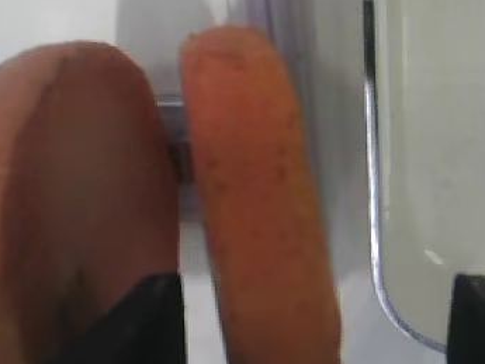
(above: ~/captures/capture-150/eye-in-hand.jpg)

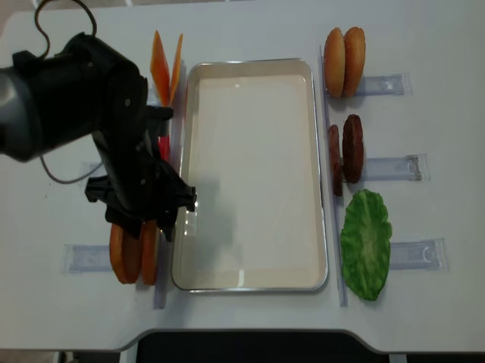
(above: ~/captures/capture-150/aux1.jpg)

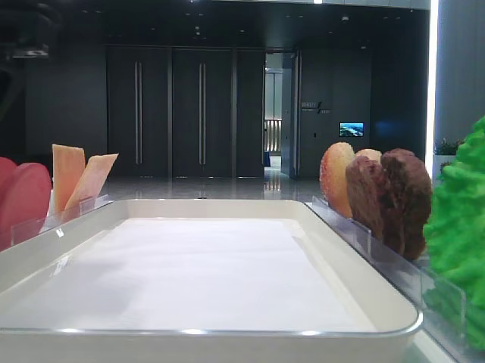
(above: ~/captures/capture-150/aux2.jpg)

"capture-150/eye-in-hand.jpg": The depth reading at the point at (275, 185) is 10.1 cm.
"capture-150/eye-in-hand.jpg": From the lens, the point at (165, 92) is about 18.9 cm away.
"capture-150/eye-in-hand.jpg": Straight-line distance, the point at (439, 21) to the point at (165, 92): 7.5 cm.
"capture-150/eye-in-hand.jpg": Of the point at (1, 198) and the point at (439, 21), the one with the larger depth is the point at (439, 21).
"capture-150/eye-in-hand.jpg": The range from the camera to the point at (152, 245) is 16.6 cm.
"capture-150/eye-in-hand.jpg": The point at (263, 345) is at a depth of 10.0 cm.
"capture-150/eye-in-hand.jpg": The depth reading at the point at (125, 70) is 15.4 cm.
